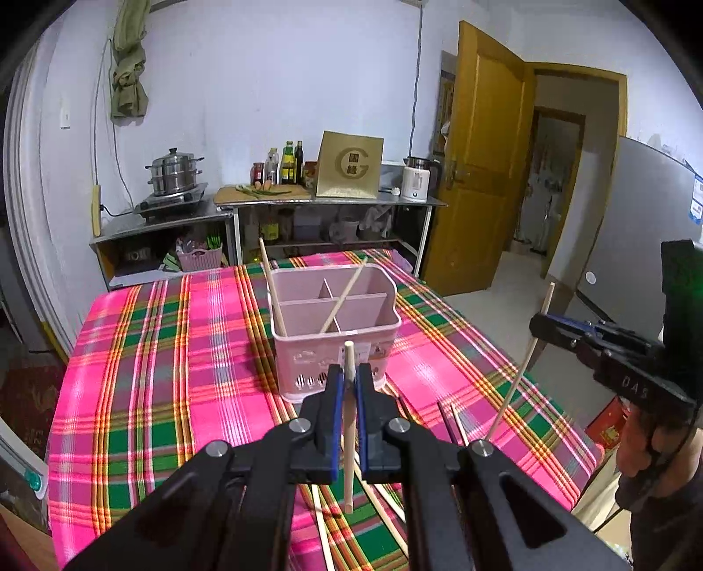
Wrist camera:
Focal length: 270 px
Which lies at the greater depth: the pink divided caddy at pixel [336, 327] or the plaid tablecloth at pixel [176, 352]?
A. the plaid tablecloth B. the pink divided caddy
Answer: A
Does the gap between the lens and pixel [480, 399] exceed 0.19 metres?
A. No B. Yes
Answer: B
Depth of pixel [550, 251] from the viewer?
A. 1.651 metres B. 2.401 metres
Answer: B
